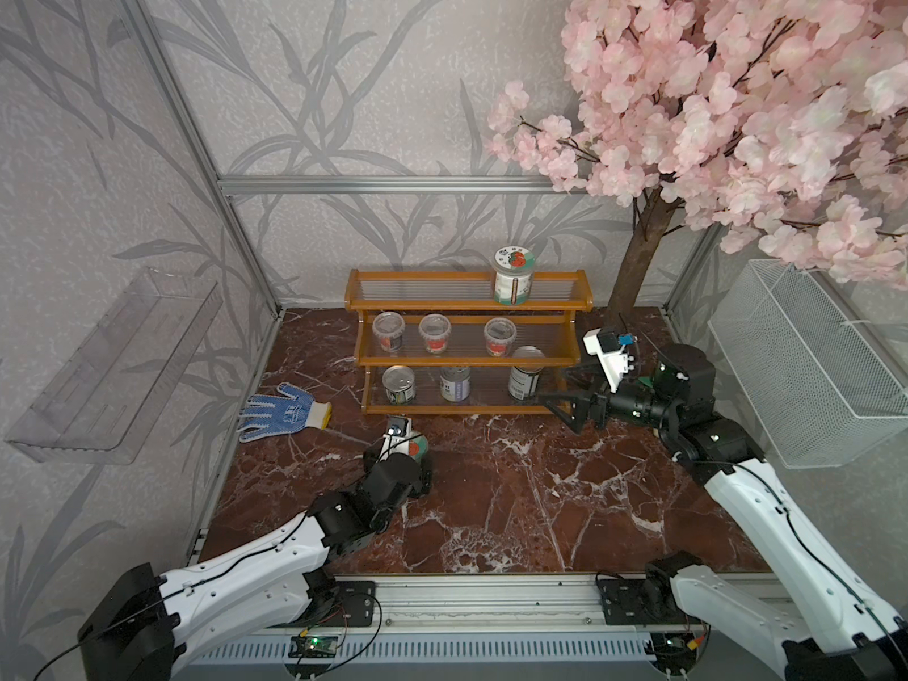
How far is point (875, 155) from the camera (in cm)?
58.4
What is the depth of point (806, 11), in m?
0.43
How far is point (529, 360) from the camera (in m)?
0.93
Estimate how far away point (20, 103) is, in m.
0.55
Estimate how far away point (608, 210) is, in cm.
104.9
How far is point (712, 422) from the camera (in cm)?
54.7
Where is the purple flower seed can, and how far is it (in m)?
(455, 383), 0.957 m
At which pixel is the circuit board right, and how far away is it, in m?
(672, 649), 0.747 m
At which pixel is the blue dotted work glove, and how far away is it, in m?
(265, 416), 0.993 m
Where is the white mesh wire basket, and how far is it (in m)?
(819, 384), 0.630 m
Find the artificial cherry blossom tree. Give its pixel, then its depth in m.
(840, 134), 0.596 m
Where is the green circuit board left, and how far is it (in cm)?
(301, 646), 71.0 cm
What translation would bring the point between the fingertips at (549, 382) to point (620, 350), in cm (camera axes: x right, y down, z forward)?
8.1, -5.5, -8.9
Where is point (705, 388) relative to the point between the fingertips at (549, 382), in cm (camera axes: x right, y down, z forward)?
16.3, -0.8, -15.6
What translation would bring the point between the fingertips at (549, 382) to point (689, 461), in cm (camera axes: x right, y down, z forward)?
13.3, 8.0, -17.1
